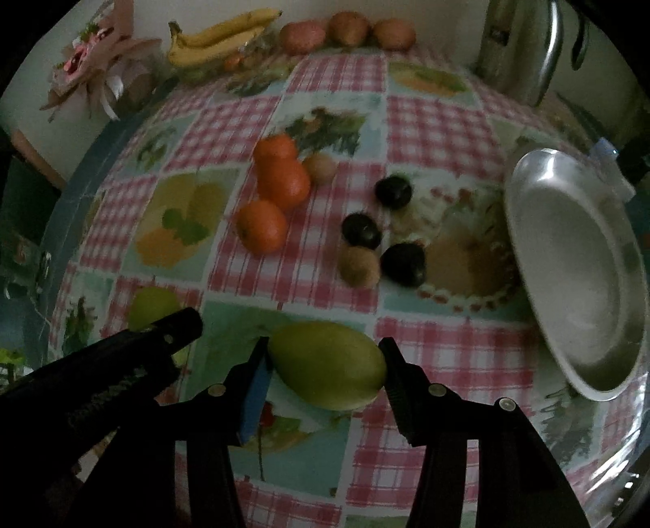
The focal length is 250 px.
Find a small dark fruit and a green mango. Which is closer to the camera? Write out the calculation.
Small dark fruit: at (360, 230), depth ≈ 15.0 cm
Green mango: at (332, 365), depth ≈ 9.6 cm
Compare the depths: 9.6 < 15.0
Closer: green mango
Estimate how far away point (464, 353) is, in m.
0.136
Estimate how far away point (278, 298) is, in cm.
16.3
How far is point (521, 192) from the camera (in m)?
0.157
